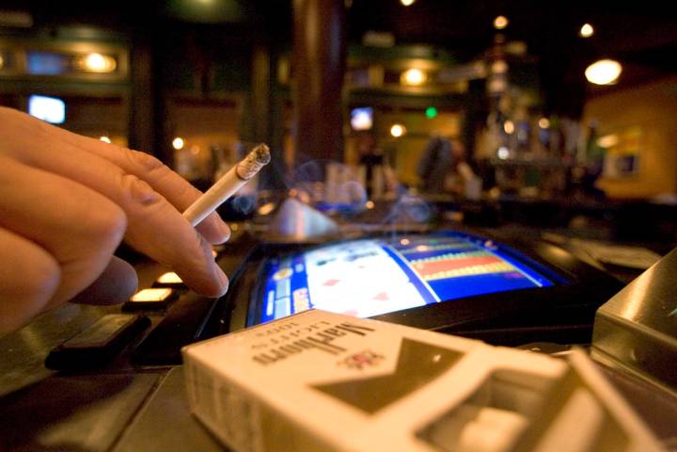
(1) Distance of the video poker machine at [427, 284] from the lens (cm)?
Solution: 48.4
